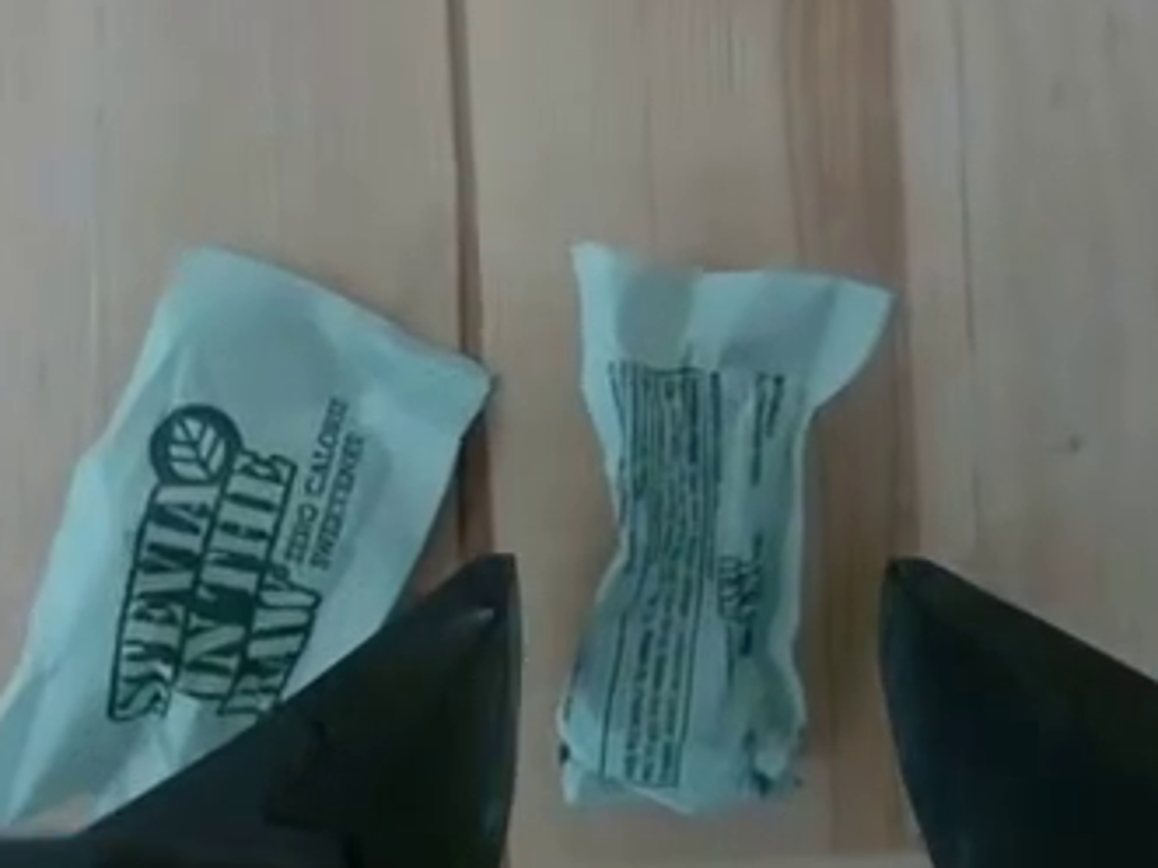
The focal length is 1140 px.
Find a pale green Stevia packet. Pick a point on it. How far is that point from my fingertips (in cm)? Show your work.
Where the fingertips would meet: pixel (706, 608), depth ≈ 11.0 cm
Pale green Stevia packet: pixel (718, 348), depth ≈ 10.7 cm
Ahead = object depth - fingertip depth = 10.7 - 11.0 = -0.3 cm
Right of the fingertips ≈ 0.1 cm
Down from the fingertips ≈ -2.5 cm
Straight-line distance = sqrt(ahead^2 + right^2 + down^2) = sqrt((-0.3)^2 + 0.1^2 + (-2.5)^2) = 2.5 cm
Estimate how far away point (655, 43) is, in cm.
11.5
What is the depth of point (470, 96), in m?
0.116
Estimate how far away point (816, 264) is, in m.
0.115
